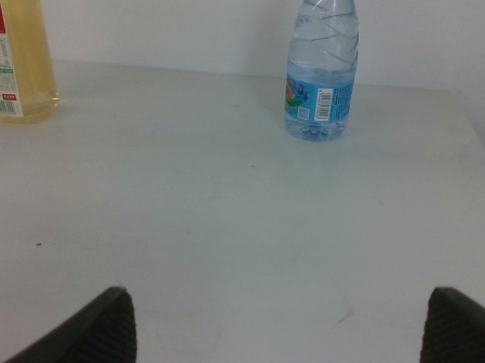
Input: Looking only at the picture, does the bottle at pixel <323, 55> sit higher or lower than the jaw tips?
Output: higher
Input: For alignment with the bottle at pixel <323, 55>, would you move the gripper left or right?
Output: right
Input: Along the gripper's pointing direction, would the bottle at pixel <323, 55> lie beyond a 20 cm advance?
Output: yes
